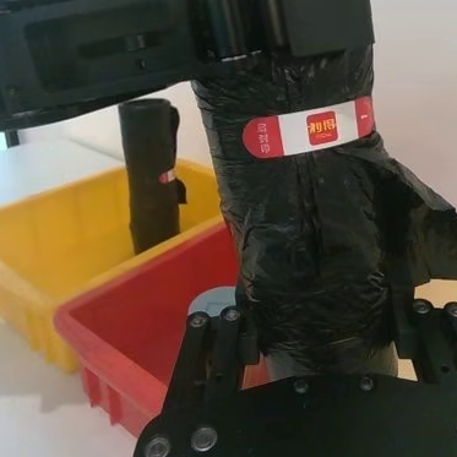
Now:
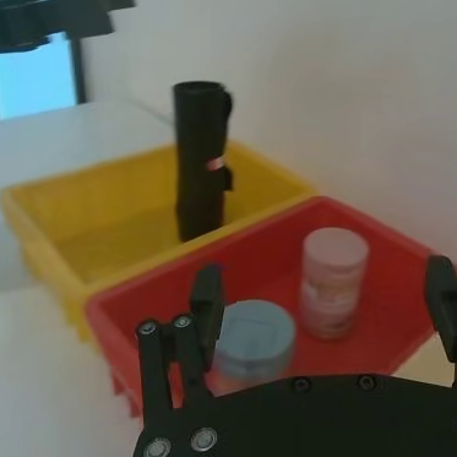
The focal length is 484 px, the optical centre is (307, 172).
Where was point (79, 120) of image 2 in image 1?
[12, 162]
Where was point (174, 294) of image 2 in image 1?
[141, 300]
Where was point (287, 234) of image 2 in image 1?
hidden
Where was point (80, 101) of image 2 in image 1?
[11, 144]
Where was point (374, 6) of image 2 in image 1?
hidden
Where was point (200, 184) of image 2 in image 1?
[153, 197]
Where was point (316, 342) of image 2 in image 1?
hidden
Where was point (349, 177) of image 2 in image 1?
hidden
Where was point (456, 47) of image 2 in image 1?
[380, 47]
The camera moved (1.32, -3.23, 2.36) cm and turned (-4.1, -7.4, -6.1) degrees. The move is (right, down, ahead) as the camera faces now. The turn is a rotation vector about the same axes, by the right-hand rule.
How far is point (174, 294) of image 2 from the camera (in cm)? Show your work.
Same point in image 1: (141, 300)
Lens distortion: small
Corrected for the turn = (141, 300) rotated by (4.1, 7.4, 6.1) degrees = (200, 246)
Parallax in y = 246 − 294 = -48 px
Pixels from centre = 246 − 172 = 74 px
Depth = (focal length × move down − pixels from centre × move ahead) ÷ parallax = (484 × (-3.23) − 74 × 2.36) ÷ (-48) = (-1563.32 − 174.64) ÷ (-48) = -1737.96 ÷ (-48) = 36.2 cm
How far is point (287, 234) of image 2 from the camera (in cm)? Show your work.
Same point in image 1: hidden, so can't triangulate
Depth by eye ≈ 43.2 cm
